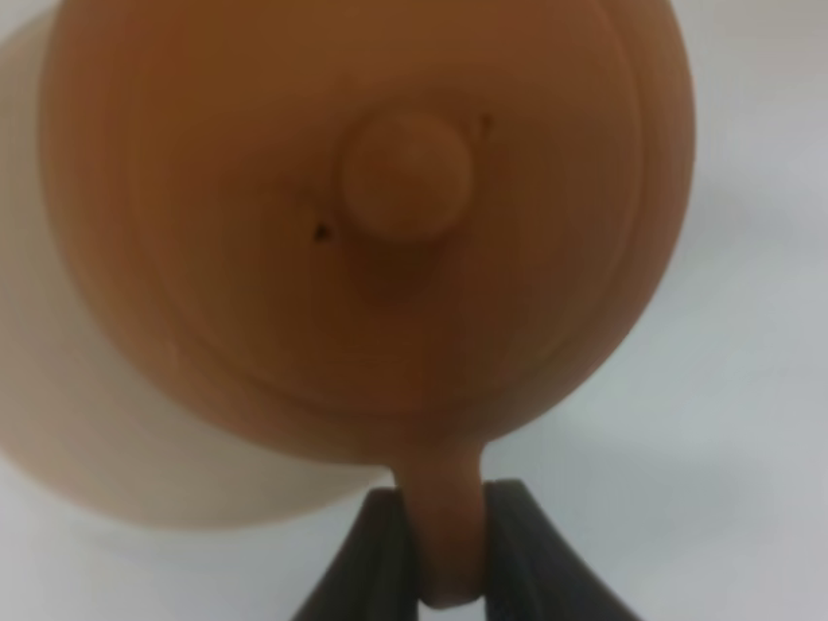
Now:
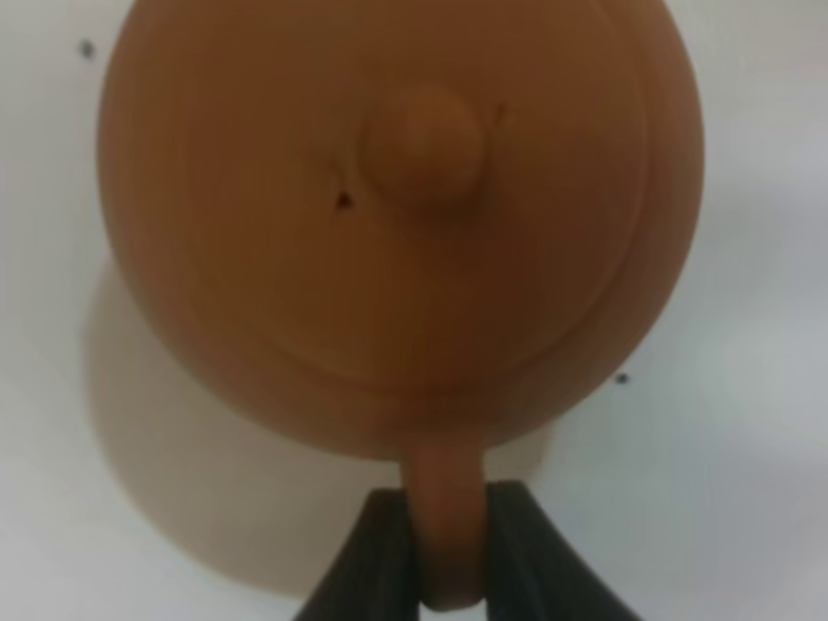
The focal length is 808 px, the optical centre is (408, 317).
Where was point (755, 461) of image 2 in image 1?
[614, 497]
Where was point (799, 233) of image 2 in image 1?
[739, 292]
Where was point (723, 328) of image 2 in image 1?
[639, 359]
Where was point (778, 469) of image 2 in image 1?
[631, 511]
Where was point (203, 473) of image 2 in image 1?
[42, 331]
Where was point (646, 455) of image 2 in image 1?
[522, 461]
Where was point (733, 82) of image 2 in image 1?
[747, 120]
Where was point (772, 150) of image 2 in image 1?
[751, 202]
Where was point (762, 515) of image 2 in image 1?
[600, 550]
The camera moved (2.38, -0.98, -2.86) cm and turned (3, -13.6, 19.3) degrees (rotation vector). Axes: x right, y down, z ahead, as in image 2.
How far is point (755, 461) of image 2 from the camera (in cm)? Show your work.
In image 1: (614, 497)
Lens distortion: small
With the camera's turn undone = (614, 497) rotated by (-3, 13.6, -19.3) degrees = (900, 440)
Parallax in x = 900 - 755 = 145 px
Pixels from centre = 900 - 408 = 492 px
Depth = (focal length * move right - pixels from centre * move ahead) / parallax = (808 * 2.38 - 492 * (-2.86)) / 145 = (1923.04 - (-1407.12)) / 145 = 3330.16 / 145 = 23.0 cm
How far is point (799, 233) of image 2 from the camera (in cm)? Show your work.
In image 1: (739, 292)
Lens distortion: small
With the camera's turn undone = (739, 292) rotated by (-3, 13.6, -19.3) degrees = (962, 176)
Parallax in x = 962 - 799 = 163 px
Pixels from centre = 962 - 408 = 554 px
Depth = (focal length * move right - pixels from centre * move ahead) / parallax = (808 * 2.38 - 554 * (-2.86)) / 163 = (1923.04 - (-1584.44)) / 163 = 3507.48 / 163 = 21.5 cm
